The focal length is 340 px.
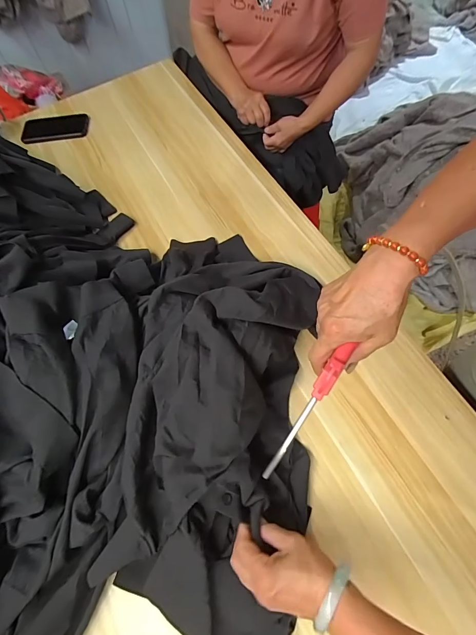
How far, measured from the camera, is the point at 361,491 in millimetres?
453

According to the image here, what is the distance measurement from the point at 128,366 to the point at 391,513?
40.0 cm

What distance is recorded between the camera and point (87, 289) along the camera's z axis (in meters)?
0.477

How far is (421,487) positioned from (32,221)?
2.406 ft

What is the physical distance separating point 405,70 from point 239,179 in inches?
71.40

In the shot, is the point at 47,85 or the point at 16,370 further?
the point at 47,85

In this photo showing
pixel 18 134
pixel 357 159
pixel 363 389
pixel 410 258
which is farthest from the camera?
pixel 357 159

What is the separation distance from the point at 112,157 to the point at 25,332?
0.522 meters

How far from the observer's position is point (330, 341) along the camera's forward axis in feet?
1.102

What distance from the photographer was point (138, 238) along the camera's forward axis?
2.158 feet

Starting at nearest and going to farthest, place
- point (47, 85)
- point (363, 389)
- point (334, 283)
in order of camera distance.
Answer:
point (334, 283) < point (363, 389) < point (47, 85)

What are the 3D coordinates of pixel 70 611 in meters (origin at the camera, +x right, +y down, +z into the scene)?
(-0.194, 0.341, 0.389)

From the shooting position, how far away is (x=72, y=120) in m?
0.804

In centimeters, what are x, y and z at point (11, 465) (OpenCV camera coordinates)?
(-27.0, 17.7, 40.0)

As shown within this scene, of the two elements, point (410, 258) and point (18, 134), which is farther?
point (18, 134)

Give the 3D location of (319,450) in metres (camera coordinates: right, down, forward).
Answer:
(0.116, 0.187, 0.474)

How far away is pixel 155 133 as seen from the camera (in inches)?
30.68

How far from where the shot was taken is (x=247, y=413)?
1.398ft

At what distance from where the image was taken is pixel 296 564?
33.5 centimetres

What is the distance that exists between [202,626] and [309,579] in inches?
5.48

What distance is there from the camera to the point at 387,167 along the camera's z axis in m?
1.225

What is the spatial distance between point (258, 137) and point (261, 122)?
0.041 m

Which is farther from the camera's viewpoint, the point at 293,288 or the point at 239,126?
the point at 239,126
